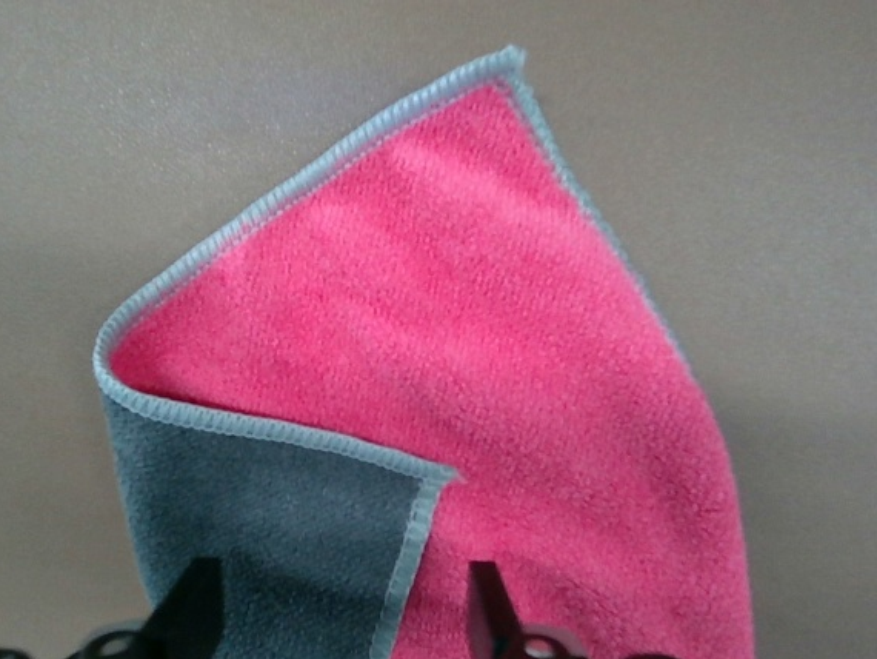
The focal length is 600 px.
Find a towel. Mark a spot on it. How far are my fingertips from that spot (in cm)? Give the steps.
Where the fingertips would meet: at (349, 588), depth: about 16.4 cm
Towel: at (413, 373), depth: about 15.5 cm
Ahead = object depth - fingertip depth = 15.5 - 16.4 = -0.9 cm
Right of the fingertips: about 1.7 cm
Down from the fingertips: about -5.9 cm
Total distance = sqrt(ahead^2 + right^2 + down^2) = sqrt((-0.9)^2 + 1.7^2 + (-5.9)^2) = 6.2 cm
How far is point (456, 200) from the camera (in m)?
0.148
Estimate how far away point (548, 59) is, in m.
0.144
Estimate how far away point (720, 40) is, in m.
0.142
